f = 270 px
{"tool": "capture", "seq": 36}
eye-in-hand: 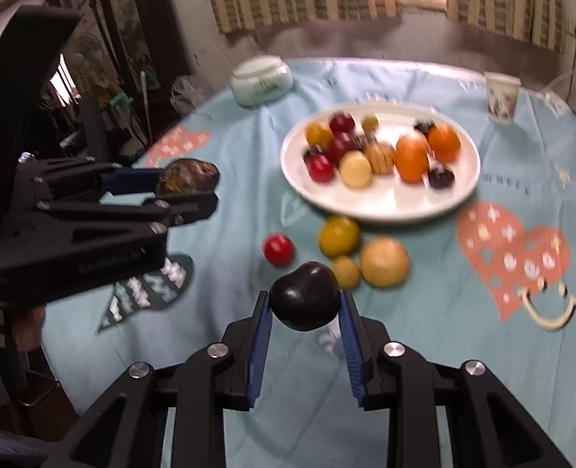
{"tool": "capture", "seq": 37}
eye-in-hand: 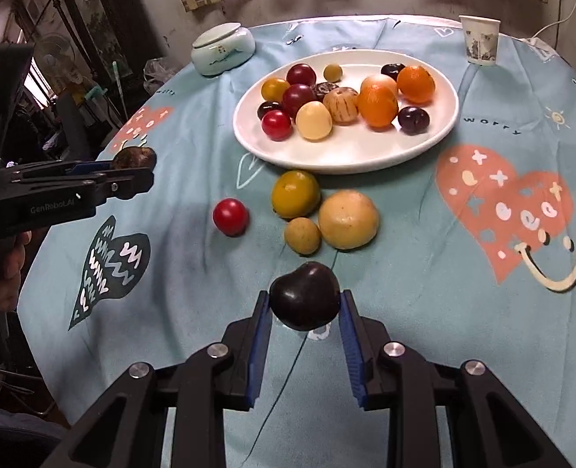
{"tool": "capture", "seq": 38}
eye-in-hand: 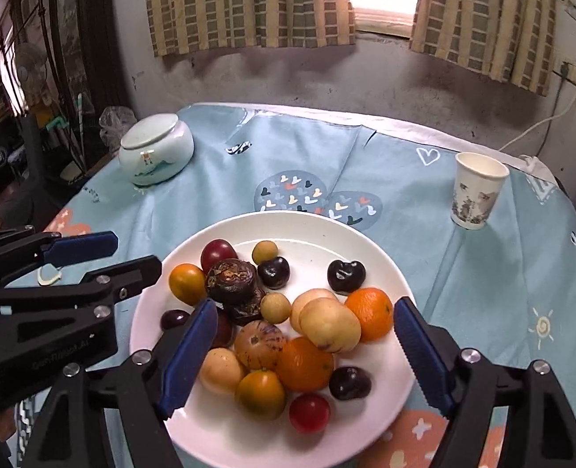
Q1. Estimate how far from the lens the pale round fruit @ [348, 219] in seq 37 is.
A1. about 18.7 cm

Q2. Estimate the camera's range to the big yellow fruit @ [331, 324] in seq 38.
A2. about 17.3 cm

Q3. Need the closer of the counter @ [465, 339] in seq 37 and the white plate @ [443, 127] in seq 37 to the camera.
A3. the counter

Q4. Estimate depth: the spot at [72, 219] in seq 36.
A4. about 8.5 cm

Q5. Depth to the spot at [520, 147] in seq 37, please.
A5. about 19.6 cm

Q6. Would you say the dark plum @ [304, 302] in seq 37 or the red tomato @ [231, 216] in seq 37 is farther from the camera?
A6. the red tomato

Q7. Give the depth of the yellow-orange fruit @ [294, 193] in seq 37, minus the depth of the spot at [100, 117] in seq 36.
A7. -133.6 cm

